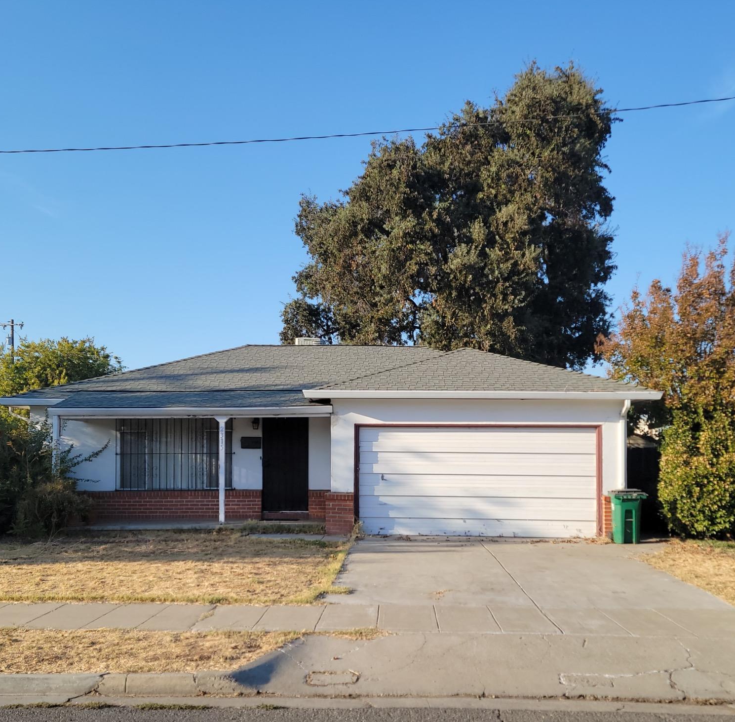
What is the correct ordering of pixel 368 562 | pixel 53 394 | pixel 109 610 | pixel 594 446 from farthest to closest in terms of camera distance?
pixel 53 394, pixel 594 446, pixel 368 562, pixel 109 610

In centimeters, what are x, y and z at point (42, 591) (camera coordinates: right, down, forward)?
(-403, 286, 825)

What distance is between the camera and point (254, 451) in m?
14.2

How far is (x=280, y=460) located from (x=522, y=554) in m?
5.68

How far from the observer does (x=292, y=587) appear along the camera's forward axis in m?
8.45

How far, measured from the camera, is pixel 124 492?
14.0 metres

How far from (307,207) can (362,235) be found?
20.9 feet

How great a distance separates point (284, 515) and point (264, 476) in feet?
3.04

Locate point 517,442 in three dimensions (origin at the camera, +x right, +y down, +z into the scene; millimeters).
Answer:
(2757, 1501, 12285)

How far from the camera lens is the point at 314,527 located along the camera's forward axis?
502 inches

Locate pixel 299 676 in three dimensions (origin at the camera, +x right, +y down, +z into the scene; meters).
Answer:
(-0.57, 2.64, 5.59)

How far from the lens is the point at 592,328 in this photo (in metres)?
26.5

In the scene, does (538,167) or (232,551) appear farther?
(538,167)

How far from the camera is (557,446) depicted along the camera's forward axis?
12239mm

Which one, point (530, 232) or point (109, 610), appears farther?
point (530, 232)

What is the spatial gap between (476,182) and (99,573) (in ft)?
64.9

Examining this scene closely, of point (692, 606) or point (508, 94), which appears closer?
point (692, 606)

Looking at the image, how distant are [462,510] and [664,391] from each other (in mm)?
4274

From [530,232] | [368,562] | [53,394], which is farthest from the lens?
[530,232]

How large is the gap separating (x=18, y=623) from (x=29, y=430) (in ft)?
24.1

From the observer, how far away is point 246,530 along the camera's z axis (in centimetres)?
1282

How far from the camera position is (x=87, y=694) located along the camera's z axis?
5342 mm

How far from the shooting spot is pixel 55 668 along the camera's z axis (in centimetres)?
562
